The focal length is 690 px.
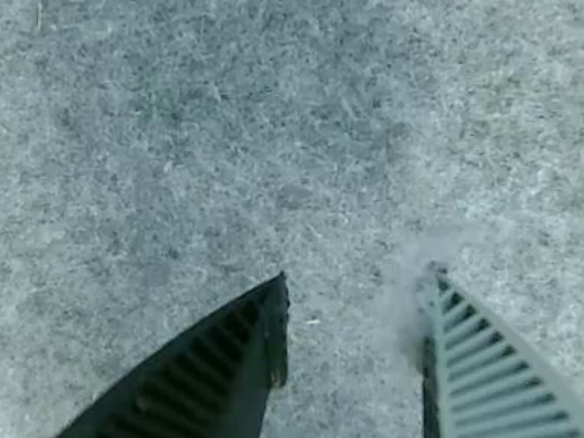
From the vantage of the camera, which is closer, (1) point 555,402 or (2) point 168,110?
(1) point 555,402

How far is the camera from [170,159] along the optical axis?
0.546 ft

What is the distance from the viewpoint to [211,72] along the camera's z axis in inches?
6.45

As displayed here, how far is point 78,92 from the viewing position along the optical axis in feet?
0.552

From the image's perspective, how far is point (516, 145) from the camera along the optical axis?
0.514 feet

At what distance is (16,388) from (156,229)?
5.3 cm

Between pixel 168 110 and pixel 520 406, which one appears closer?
pixel 520 406

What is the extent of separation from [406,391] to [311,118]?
68 millimetres

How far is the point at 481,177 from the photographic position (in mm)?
158

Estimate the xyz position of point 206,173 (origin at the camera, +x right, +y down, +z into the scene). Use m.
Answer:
(-0.021, -0.011, 0.165)

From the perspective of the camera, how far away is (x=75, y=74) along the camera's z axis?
16.8cm

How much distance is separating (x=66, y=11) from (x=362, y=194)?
8.4 centimetres

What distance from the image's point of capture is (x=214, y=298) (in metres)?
0.167

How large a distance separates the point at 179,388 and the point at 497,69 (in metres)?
0.102

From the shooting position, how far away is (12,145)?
171mm

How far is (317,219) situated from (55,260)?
0.066 m

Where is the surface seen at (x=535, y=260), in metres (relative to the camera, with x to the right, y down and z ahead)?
(0.056, 0.009, 0.158)

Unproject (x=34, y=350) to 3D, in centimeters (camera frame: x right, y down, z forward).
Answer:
(-6.4, 3.2, 17.4)

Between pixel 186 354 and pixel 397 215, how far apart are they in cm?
6.9

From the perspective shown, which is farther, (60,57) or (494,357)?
(60,57)

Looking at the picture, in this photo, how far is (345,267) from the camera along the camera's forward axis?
6.41 inches
